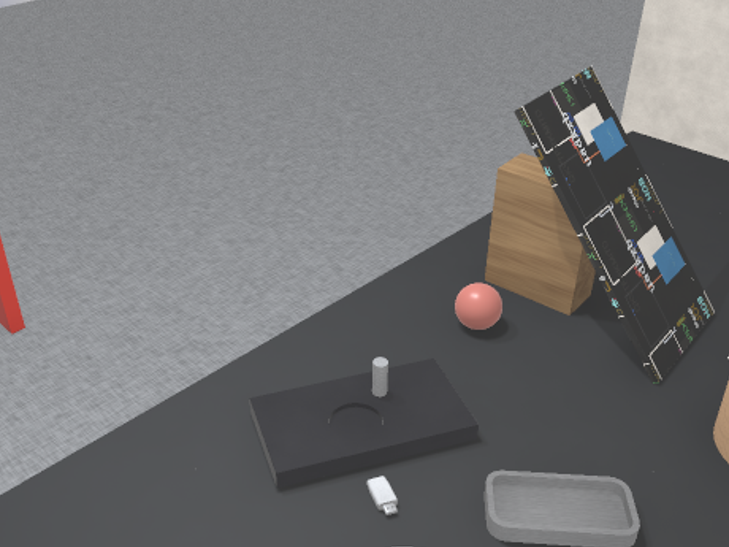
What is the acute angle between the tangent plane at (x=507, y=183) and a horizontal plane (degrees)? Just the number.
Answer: 90
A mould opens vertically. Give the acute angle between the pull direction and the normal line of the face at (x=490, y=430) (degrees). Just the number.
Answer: 0
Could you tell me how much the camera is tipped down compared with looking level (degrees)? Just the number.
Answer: 34
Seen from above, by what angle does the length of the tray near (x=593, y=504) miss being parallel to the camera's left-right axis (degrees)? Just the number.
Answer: 3
